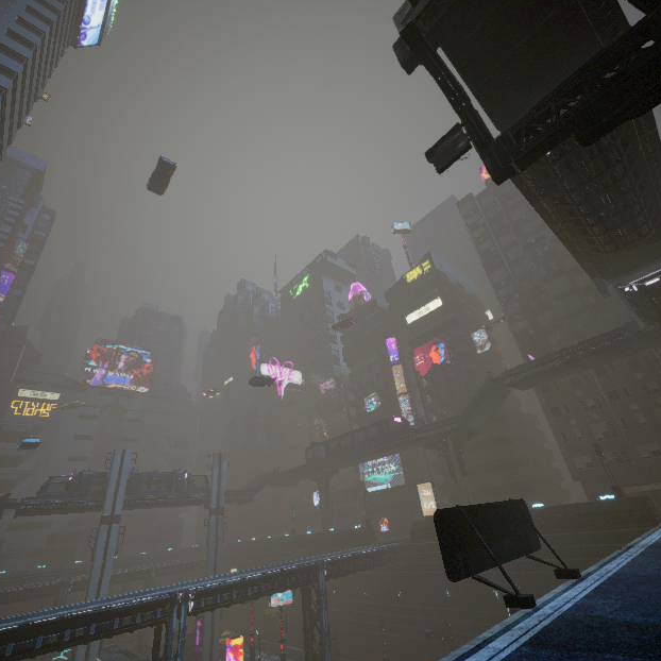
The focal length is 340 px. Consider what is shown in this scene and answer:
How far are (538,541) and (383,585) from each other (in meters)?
35.0

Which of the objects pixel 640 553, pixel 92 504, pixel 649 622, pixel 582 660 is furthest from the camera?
pixel 92 504

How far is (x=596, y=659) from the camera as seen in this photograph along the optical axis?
21.5 feet

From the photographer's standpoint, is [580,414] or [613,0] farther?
[580,414]

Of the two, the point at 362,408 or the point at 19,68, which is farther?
the point at 362,408

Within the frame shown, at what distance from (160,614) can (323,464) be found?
111 ft

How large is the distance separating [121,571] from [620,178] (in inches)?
3346

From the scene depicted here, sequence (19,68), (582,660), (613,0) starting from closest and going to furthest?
(582,660), (613,0), (19,68)

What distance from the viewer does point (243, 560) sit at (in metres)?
65.2

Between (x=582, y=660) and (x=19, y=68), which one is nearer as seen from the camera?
(x=582, y=660)

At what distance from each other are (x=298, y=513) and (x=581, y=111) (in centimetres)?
8632

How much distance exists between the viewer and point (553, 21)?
43.6 ft

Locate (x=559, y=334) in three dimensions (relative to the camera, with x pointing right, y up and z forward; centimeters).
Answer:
(3014, -50, 4461)

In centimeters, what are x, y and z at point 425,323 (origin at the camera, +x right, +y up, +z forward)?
(1728, 124, 6156)

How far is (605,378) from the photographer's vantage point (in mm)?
38568

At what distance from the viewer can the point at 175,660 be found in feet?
81.0

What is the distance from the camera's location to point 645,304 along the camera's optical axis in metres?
26.5

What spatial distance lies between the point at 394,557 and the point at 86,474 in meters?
40.4

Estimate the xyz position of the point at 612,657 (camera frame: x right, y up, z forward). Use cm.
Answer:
(546, -632, 655)

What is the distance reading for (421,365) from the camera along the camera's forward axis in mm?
56785

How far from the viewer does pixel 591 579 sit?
12485mm

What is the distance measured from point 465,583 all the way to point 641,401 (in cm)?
2685

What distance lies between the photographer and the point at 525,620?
9.30 metres
